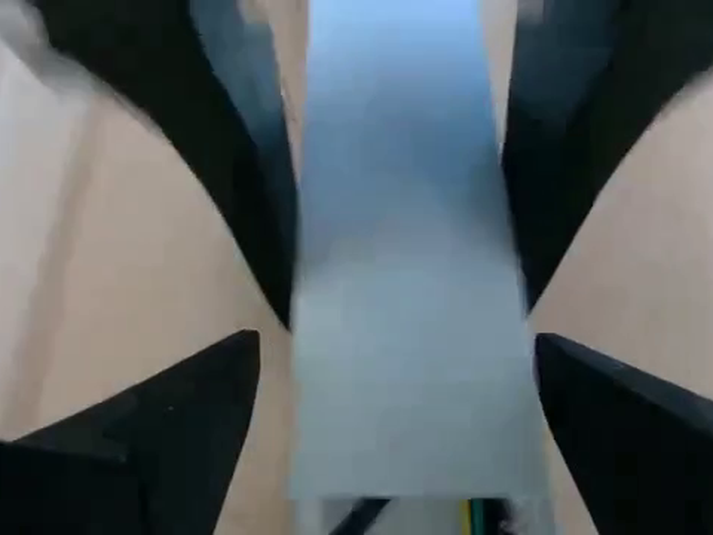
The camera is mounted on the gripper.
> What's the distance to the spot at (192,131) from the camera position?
It's about 8.8 centimeters away.
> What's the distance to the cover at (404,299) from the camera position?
It's about 11.1 centimeters away.
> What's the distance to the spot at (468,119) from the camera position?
It's about 12.4 centimeters away.
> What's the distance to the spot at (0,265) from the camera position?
It's about 18.3 centimeters away.
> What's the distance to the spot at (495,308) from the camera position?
It's about 10.8 centimeters away.
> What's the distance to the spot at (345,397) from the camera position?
It's about 10.5 centimeters away.
